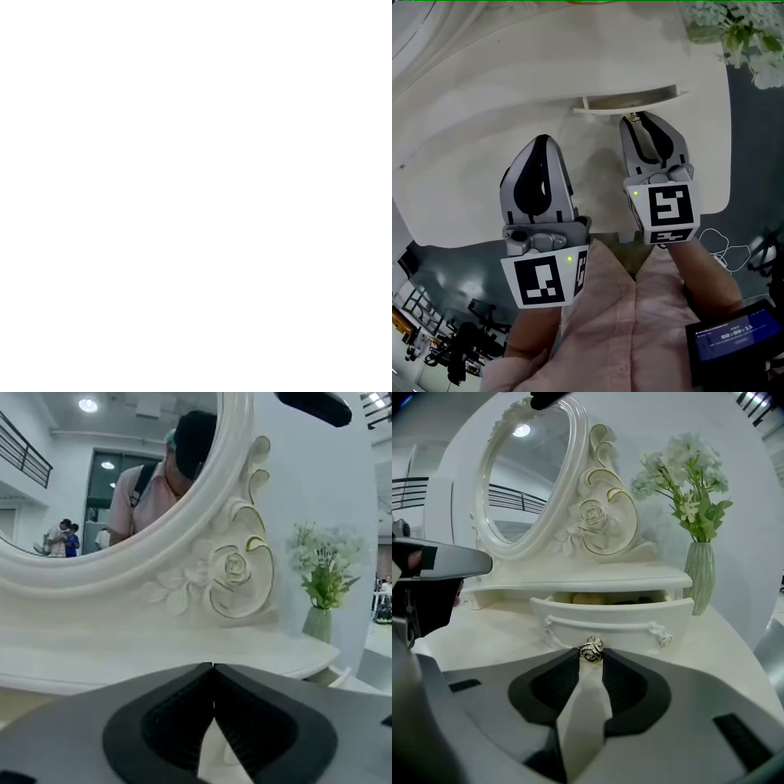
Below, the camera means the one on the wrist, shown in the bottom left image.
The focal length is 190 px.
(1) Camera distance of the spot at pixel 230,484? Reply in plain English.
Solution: It's 24.9 cm away.
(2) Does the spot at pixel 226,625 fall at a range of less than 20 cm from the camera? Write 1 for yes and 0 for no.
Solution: 0
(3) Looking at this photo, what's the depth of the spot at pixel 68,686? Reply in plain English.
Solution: I'd say 13.8 cm.
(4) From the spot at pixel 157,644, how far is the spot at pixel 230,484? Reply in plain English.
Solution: Around 24.4 cm.
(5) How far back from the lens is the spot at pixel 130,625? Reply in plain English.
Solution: I'd say 25.7 cm.
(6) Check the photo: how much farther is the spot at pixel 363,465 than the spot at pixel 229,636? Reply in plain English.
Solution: It's 15.6 cm farther away.
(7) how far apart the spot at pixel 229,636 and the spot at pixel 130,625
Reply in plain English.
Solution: Looks like 14.1 cm.
